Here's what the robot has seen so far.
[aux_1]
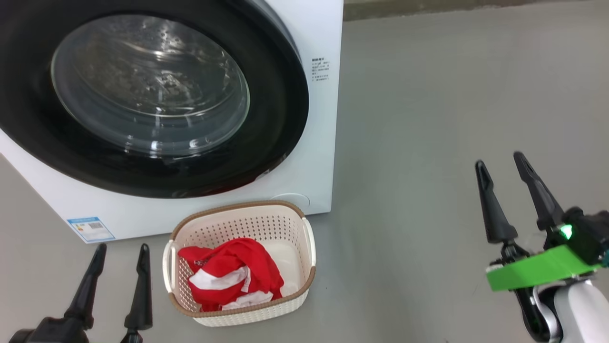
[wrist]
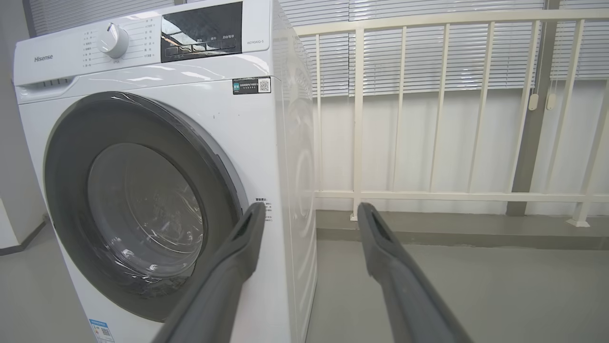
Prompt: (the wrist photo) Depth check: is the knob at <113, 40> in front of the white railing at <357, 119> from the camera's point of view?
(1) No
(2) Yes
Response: 2

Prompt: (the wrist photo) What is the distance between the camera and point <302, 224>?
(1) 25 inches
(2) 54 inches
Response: 1

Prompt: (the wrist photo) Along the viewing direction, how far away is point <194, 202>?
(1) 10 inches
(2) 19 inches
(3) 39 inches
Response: 2

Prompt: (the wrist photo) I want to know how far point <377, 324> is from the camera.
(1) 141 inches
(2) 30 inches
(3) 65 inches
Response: 2

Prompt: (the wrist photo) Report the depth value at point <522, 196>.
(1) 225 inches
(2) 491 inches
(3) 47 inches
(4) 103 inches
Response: 3

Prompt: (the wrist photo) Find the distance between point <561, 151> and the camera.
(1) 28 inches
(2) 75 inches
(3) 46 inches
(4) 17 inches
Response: 3

